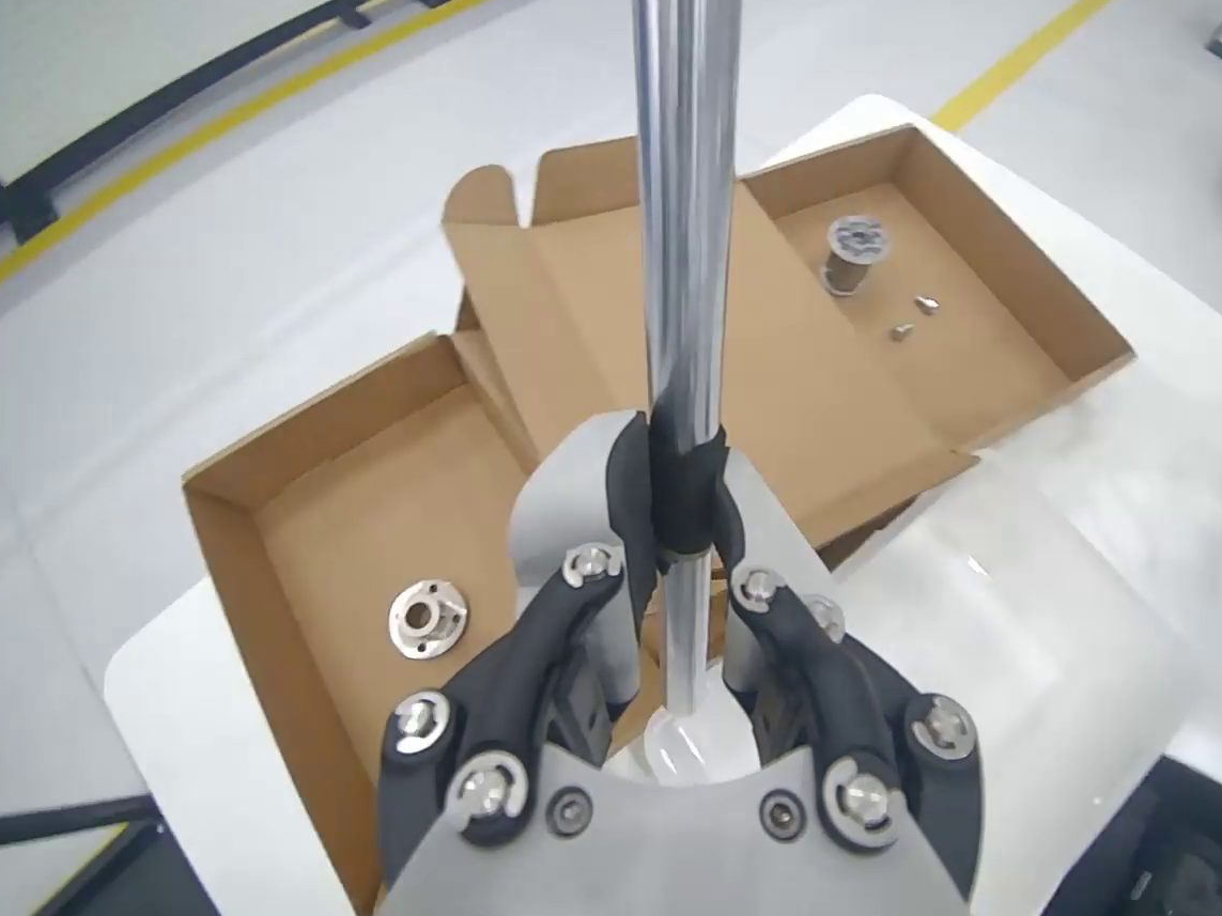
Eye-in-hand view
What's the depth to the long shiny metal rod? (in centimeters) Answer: 8.6 centimeters
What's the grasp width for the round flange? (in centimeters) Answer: 6.0 centimeters
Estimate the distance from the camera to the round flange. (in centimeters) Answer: 38.2 centimeters
